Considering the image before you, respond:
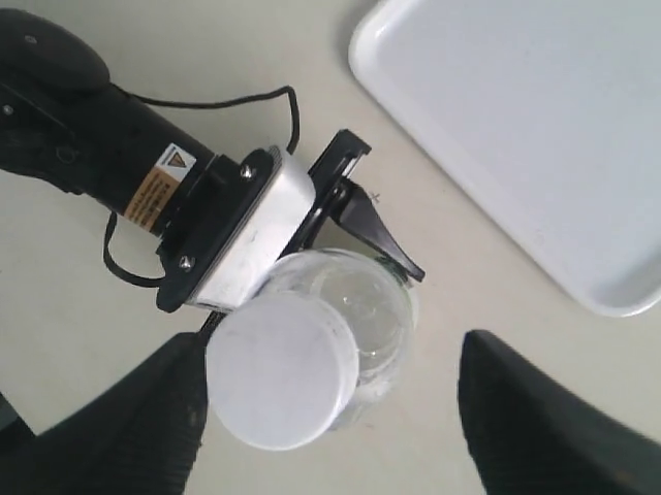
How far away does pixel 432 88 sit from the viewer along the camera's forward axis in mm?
357

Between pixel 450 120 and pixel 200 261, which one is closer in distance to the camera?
pixel 200 261

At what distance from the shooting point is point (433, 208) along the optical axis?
1.169 feet

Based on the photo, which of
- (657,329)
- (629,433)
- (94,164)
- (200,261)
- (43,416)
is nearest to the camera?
(629,433)

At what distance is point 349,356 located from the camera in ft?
0.428

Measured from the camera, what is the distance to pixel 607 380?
1.085 feet

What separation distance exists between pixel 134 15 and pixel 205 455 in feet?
1.138

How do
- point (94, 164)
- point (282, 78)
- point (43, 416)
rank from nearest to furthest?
point (94, 164) < point (282, 78) < point (43, 416)

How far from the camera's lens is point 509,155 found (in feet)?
1.132

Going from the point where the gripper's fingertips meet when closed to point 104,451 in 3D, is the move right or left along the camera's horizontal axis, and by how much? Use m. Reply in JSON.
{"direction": "left", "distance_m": 0.033}

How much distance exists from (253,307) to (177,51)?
32.6 centimetres

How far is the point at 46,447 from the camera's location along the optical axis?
72 millimetres

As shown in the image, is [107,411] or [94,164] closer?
[107,411]

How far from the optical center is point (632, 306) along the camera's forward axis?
0.322 metres

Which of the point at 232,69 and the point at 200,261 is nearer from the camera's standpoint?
the point at 200,261

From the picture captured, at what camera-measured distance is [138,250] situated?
0.402m

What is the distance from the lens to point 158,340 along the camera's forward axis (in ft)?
1.307

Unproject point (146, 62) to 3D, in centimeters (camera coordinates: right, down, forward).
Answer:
(-14.5, -13.1, 40.5)

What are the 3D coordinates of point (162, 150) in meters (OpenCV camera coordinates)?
(-0.085, -0.040, 0.260)

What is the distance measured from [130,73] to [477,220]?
0.955 feet

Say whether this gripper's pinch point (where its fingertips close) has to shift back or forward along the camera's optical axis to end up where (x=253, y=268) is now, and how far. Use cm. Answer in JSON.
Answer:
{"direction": "forward", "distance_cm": 9.3}

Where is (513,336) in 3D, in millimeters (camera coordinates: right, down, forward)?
(124, 73, 344)

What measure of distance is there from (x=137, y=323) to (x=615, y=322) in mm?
342

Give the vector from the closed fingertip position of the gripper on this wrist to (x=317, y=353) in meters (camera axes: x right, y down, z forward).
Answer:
(-0.005, -0.002, 0.009)

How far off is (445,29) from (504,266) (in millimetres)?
169

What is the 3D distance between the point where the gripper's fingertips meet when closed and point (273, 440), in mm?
28

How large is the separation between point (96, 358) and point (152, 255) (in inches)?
3.78
